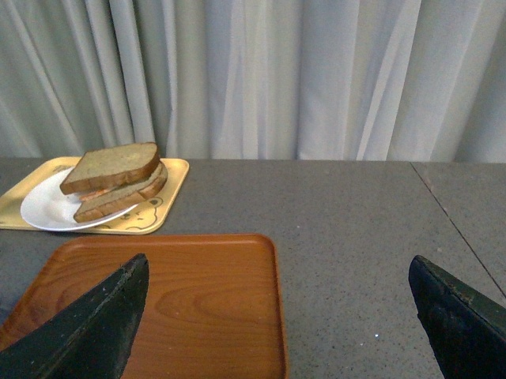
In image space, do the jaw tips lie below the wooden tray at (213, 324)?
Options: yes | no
no
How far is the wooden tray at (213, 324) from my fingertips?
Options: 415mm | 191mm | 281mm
281mm
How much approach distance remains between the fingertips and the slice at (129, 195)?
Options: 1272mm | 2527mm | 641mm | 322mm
322mm
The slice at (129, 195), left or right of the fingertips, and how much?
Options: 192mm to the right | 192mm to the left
192mm to the left
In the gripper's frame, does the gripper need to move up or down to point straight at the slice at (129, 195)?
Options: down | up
down
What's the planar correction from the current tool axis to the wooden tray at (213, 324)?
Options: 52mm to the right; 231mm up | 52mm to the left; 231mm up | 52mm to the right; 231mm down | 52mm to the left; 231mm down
52mm to the left; 231mm down
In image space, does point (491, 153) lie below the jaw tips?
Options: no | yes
no
